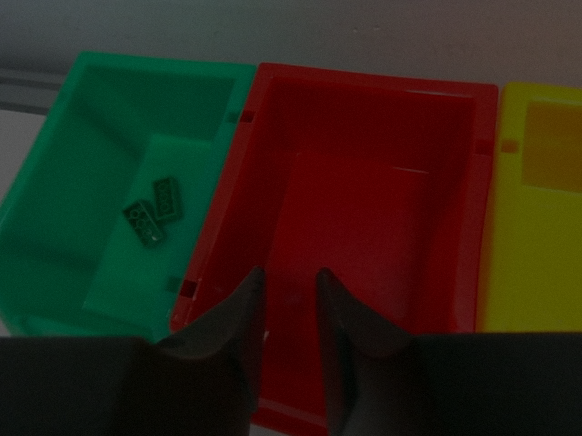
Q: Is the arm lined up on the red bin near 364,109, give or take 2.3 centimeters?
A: no
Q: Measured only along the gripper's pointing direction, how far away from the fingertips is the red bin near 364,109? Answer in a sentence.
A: Ignoring sideways offset, the red bin near 364,109 is ahead of the fingertips along the gripper's pointing direction by 8.9 centimeters.
